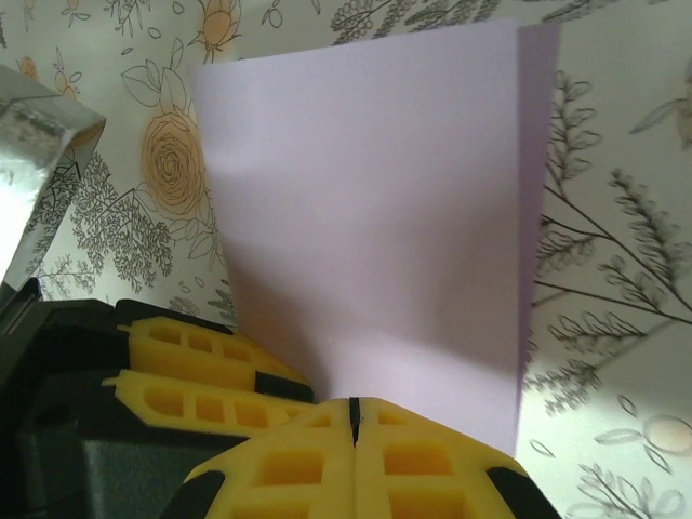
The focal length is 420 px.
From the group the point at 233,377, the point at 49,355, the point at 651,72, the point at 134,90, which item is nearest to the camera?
the point at 651,72

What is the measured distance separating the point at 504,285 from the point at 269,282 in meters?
0.078

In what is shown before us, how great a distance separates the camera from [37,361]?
10.6cm

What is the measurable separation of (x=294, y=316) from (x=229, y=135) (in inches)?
2.57

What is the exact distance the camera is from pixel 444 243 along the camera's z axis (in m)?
0.110

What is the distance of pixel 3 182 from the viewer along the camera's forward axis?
0.081 metres

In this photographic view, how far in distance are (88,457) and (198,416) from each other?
2.8 centimetres

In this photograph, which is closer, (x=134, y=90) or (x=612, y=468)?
(x=612, y=468)

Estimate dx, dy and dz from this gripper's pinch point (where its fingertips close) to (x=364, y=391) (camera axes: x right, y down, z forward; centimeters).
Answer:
(0.4, 0.6, 4.0)

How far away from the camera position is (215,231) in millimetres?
156

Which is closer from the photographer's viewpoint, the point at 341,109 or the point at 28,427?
the point at 28,427

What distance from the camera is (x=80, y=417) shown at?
0.090 metres

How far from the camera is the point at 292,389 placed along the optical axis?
0.465ft

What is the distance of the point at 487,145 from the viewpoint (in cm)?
10.0

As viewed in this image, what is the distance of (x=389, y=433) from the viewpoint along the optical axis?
73 millimetres

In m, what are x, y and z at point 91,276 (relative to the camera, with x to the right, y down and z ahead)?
(-0.132, 0.009, 0.214)

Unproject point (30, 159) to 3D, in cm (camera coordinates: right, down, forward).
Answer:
(-6.1, -1.9, 8.0)

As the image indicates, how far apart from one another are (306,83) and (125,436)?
0.332ft

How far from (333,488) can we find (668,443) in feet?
0.261

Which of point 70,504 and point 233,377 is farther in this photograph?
point 233,377

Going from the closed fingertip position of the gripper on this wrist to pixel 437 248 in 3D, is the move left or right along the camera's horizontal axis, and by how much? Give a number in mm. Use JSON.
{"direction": "right", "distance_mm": 22}

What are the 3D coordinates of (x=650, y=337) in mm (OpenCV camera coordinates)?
(64, 17, 89)

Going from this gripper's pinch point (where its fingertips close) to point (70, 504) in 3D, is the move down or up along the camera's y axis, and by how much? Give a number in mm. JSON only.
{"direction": "down", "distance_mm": 18}

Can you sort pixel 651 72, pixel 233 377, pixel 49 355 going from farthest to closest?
pixel 233 377
pixel 49 355
pixel 651 72

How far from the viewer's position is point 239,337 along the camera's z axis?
0.152 metres

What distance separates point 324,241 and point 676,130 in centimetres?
8.9

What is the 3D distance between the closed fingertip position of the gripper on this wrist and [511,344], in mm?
44
